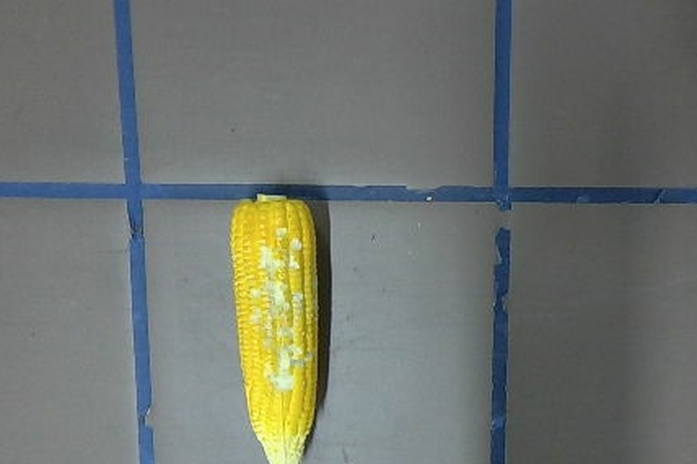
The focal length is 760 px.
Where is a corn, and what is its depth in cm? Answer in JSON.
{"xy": [272, 227], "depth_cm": 44.7}
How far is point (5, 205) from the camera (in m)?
0.487
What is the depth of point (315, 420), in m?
0.515
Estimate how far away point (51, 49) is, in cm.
47.2
